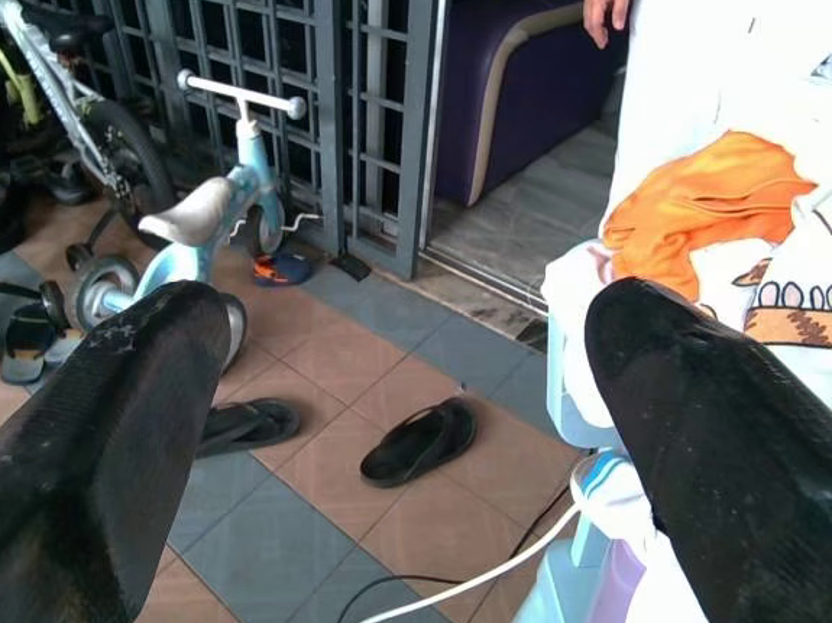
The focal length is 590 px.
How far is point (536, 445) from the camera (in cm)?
102.3
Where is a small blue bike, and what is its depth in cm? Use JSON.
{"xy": [200, 224], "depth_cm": 113.2}
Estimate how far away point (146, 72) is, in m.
1.609
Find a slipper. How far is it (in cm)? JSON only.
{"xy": [434, 434], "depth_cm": 98.9}
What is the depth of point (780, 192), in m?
0.301
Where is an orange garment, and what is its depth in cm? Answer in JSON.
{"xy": [731, 191], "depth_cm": 31.9}
